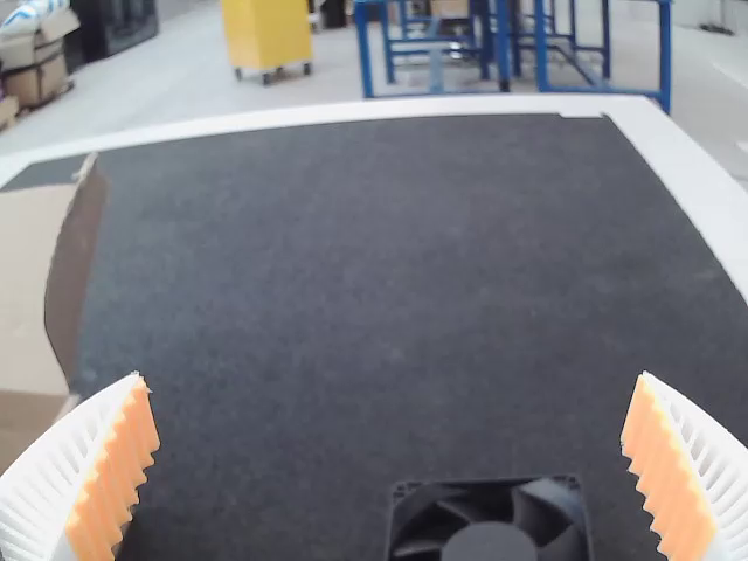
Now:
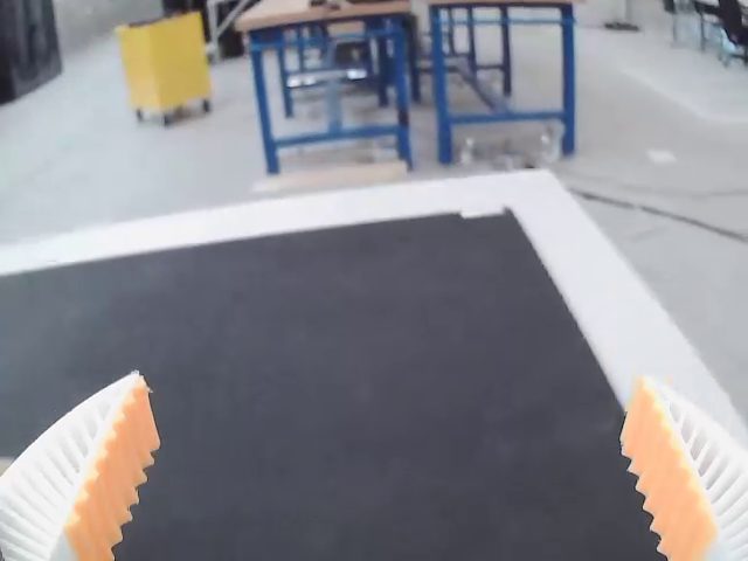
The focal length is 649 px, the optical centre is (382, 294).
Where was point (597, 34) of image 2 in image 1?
[693, 33]
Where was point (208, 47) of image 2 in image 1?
[311, 16]
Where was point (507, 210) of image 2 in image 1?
[605, 116]
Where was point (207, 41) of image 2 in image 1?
[310, 10]
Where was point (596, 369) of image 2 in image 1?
[695, 234]
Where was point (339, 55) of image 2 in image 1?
[442, 29]
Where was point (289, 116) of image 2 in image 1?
[391, 81]
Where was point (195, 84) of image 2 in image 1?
[297, 47]
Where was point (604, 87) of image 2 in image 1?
[699, 79]
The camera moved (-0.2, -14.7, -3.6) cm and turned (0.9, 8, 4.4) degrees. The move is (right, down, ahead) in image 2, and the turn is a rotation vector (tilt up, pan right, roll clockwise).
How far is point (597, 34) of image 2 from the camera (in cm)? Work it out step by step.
Match in image 1: (693, 33)
Lens distortion: too large to triangulate
Depth by eye ≈ 688.7 cm
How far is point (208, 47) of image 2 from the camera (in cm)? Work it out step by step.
Match in image 1: (311, 16)
Lens distortion: too large to triangulate
Depth by eye ≈ 640.0 cm
